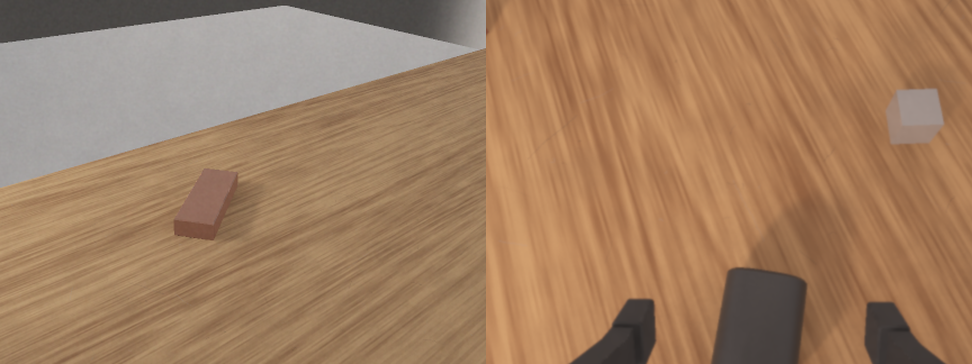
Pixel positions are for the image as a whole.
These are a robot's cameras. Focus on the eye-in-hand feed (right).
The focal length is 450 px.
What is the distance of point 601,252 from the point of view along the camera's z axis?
25.6 cm

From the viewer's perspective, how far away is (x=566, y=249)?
258 mm

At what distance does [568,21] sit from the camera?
31.8 centimetres

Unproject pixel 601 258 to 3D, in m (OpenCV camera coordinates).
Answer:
(-0.071, 0.043, 0.255)

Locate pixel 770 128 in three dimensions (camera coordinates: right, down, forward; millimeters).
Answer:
(26, -33, 279)

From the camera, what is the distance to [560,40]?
0.31 metres

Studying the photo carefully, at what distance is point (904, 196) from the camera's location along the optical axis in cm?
25.7

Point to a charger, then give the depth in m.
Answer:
[759,336], 0.195 m

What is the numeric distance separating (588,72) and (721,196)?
12.5 cm

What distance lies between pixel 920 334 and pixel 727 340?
10.6 centimetres

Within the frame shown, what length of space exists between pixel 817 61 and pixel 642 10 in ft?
0.41

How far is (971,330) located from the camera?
0.23 metres

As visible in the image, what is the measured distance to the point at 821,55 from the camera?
0.973ft

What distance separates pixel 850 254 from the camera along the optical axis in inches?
9.72

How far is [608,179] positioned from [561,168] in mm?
30

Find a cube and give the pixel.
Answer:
(914, 116)
